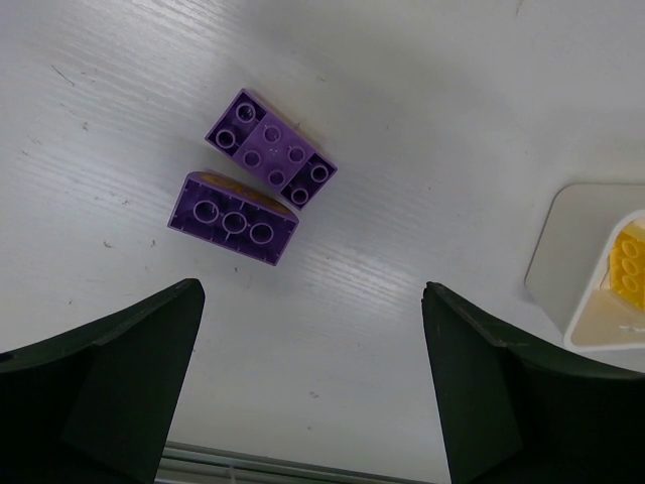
Q: Suppose wrapping paper unrolled sideways across the frame reached the purple brick at <218, 209> first and the small yellow lego at <628, 252> second. Which edge, left or right, did it start at?
A: Left.
Q: To slide the purple brick at <218, 209> horizontally in the image until it touches the small yellow lego at <628, 252>, which way does the purple brick at <218, 209> move, left or right?
A: Right.
